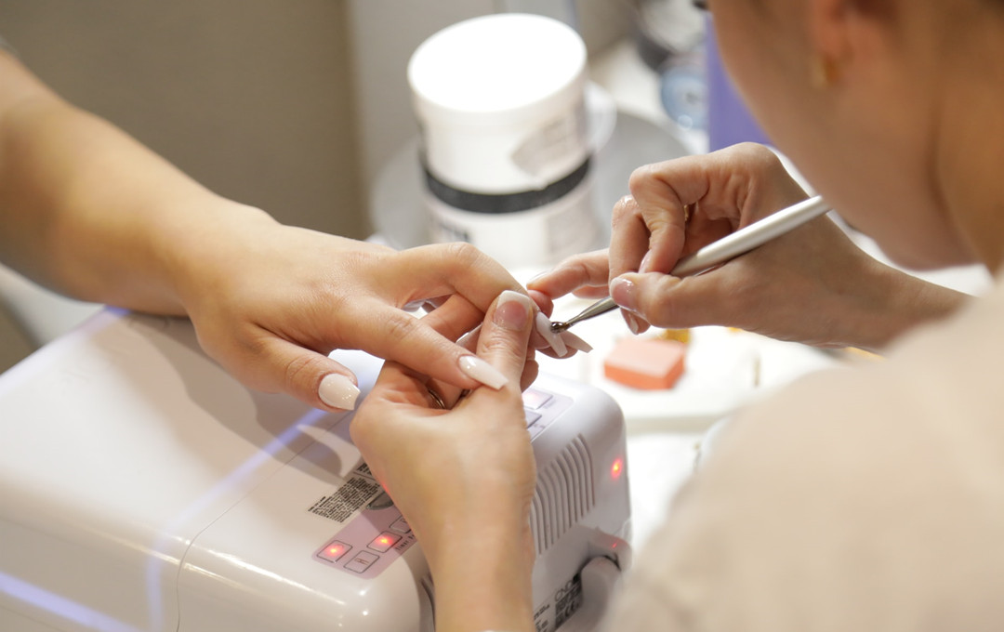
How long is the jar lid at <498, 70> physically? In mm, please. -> 82
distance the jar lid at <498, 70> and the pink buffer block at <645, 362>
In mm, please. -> 153
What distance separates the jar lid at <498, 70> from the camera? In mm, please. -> 684
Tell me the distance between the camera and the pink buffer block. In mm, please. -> 669
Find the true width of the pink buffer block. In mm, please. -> 23
